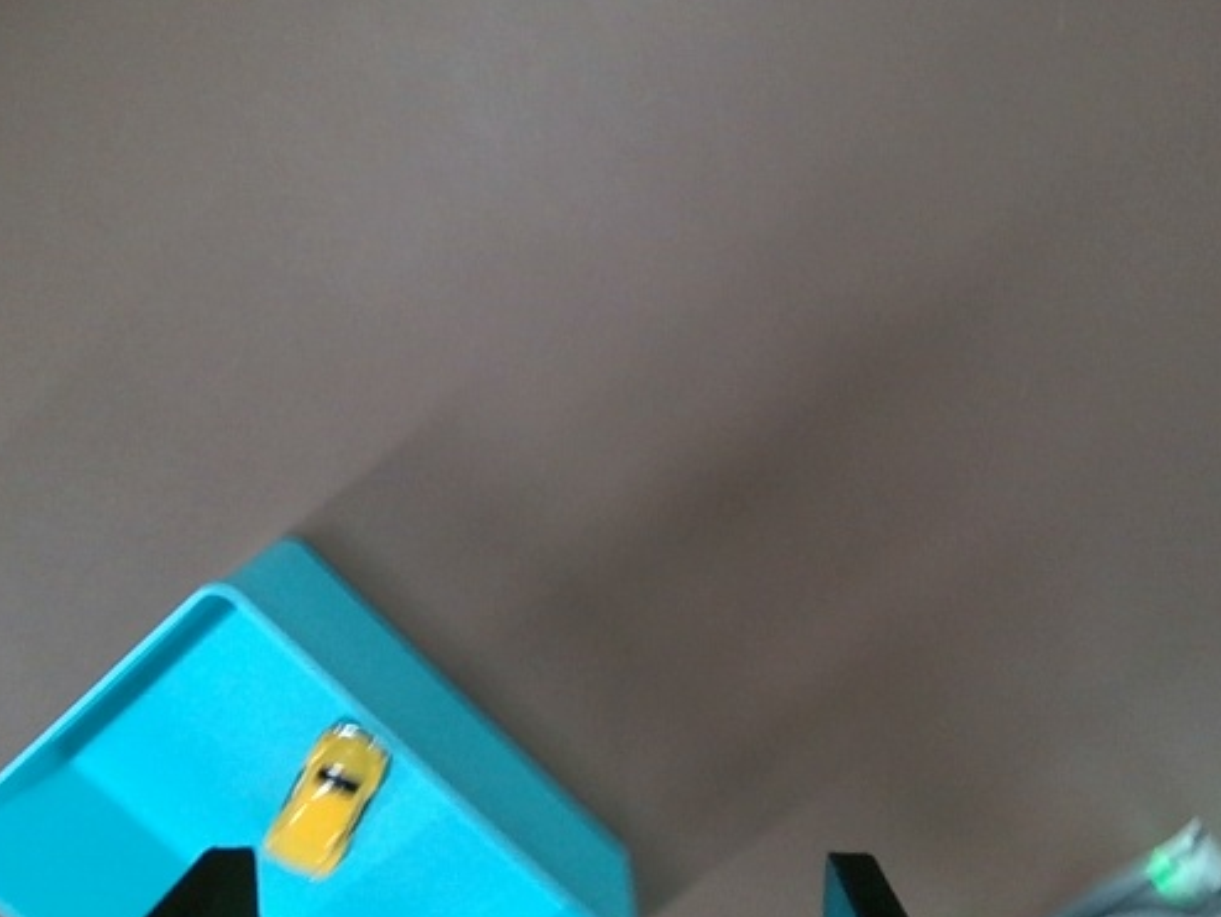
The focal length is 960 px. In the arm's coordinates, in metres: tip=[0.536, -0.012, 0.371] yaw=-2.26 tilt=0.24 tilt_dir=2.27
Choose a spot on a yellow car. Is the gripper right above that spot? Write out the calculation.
Yellow car: at (342, 769)
Going straight down, the gripper lands at: (617, 397)
Gap right in the picture ≈ -0.166 m
Gap up in the picture ≈ -0.220 m
Picture right, in the arm's axes = (cos(yaw), sin(yaw)) = (cos(-2.26), sin(-2.26)) = (-0.636, -0.772)
Picture up, in the arm's axes = (-sin(yaw), cos(yaw)) = (0.772, -0.636)
Move = gap right × picture right + gap up × picture up = -0.166 × (-0.636, -0.772) + (-0.220) × (0.772, -0.636) = (-0.064, 0.268) m
Target = tip + move = (0.536, -0.012) + (-0.064, 0.268) = (0.472, 0.256) m
Distance to move = √((-0.064)² + 0.268²) = 0.276 m
Lined up (within 0.02 m)? 0.276 ≥ 0.02, so no
